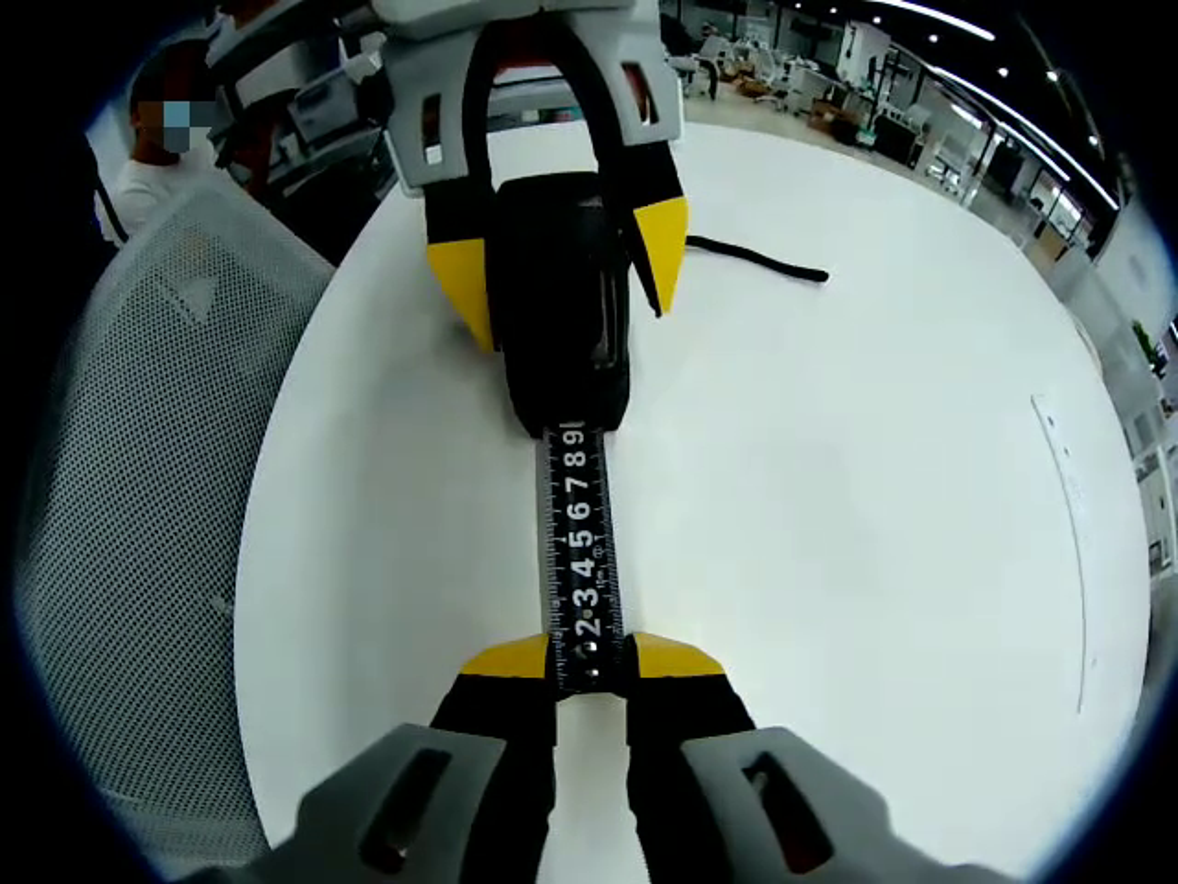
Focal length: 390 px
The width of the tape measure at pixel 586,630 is 2 cm.
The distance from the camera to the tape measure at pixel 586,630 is 11 cm.
